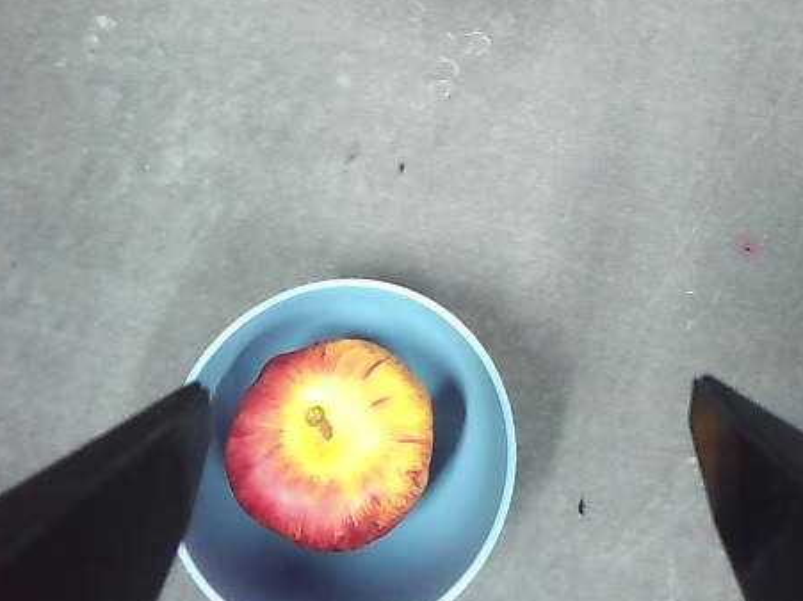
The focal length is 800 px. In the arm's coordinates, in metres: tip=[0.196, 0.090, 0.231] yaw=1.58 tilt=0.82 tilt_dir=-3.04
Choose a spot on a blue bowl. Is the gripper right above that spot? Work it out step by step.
Blue bowl: at (481, 491)
Going straight down, the gripper lands at: (494, 506)
Gap right in the image ≈ -0.005 m
Gap up in the image ≈ 0.006 m
Image right, in the arm's axes = (cos(yaw), sin(yaw)) = (cos(1.58), sin(1.58)) = (-0.009, 1.000)
Image up, in the arm's axes = (-sin(yaw), cos(yaw)) = (-1.000, -0.009)
Move = gap right × image right + gap up × image up = -0.005 × (-0.009, 1.000) + 0.006 × (-1.000, -0.009) = (-0.006, -0.005) m
Target = tip + move = (0.196, 0.090) + (-0.006, -0.005) = (0.190, 0.085) m
Length of the move = √((-0.006)² + (-0.005)²) = 0.008 m
Lined up (within 0.02 m)? 0.008 < 0.02, so yes
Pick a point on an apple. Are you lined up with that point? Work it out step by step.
Apple: at (332, 441)
Going straight down, the gripper lands at: (494, 506)
Gap right in the image ≈ -0.054 m
Gap up in the image ≈ 0.018 m
Image right, in the arm's axes = (cos(yaw), sin(yaw)) = (cos(1.58), sin(1.58)) = (-0.009, 1.000)
Image up, in the arm's axes = (-sin(yaw), cos(yaw)) = (-1.000, -0.009)
Move = gap right × image right + gap up × image up = -0.054 × (-0.009, 1.000) + 0.018 × (-1.000, -0.009) = (-0.018, -0.054) m
Target = tip + move = (0.196, 0.090) + (-0.018, -0.054) = (0.178, 0.036) m
Length of the move = √((-0.018)² + (-0.054)²) = 0.057 m
Lined up (within 0.02 m)? 0.057 ≥ 0.02, so no
